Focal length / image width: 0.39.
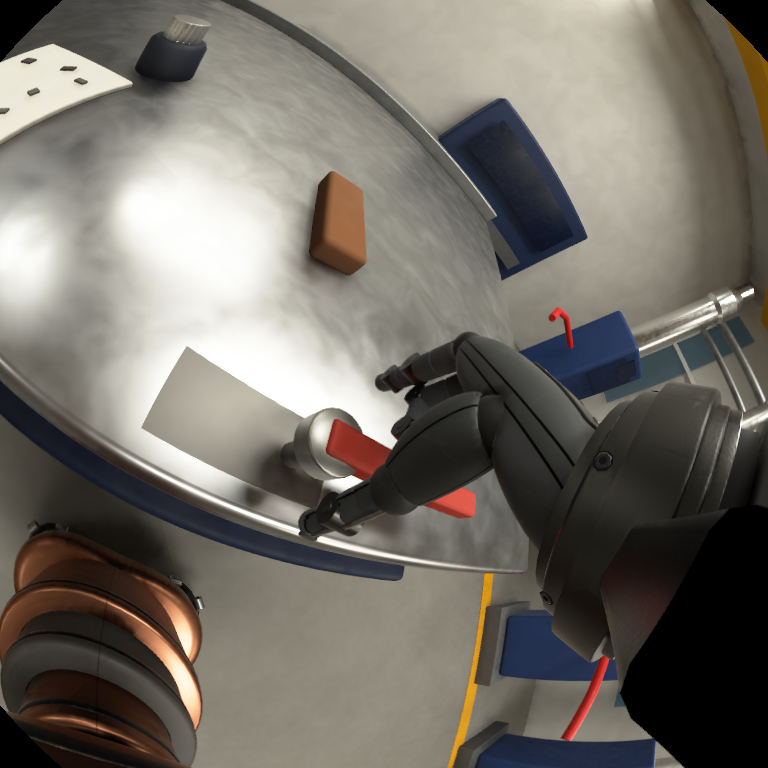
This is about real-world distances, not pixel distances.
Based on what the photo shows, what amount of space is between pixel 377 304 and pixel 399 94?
2881 mm

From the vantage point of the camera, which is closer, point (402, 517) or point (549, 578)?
point (549, 578)

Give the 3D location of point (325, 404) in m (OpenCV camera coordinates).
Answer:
(-0.041, 0.014, 0.208)

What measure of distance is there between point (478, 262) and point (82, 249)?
0.711 meters

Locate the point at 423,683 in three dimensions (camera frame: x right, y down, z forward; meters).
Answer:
(0.219, 1.662, 1.075)

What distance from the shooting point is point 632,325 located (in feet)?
10.667

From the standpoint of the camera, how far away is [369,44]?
1374 millimetres

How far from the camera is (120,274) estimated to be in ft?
0.395

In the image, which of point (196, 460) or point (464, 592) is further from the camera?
point (464, 592)

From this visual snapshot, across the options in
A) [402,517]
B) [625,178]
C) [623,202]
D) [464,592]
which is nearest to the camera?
[402,517]

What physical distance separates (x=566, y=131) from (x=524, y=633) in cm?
407.8

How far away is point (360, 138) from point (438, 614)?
2027mm

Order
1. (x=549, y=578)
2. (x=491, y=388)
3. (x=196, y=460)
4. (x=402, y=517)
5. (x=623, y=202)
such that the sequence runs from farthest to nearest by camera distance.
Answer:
(x=623, y=202) → (x=402, y=517) → (x=196, y=460) → (x=491, y=388) → (x=549, y=578)

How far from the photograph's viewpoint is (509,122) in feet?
5.392

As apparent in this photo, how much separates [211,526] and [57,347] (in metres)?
0.179

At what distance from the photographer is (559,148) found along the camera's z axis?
186.3cm

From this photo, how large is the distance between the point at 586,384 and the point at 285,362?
2.860 metres

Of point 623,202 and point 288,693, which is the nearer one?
point 288,693

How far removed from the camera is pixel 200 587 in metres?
0.680

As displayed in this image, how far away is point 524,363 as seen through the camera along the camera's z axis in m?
0.086

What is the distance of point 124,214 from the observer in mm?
124

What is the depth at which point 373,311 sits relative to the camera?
28.3cm

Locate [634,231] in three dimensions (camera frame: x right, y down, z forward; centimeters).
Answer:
(280.0, -170.5, 223.9)
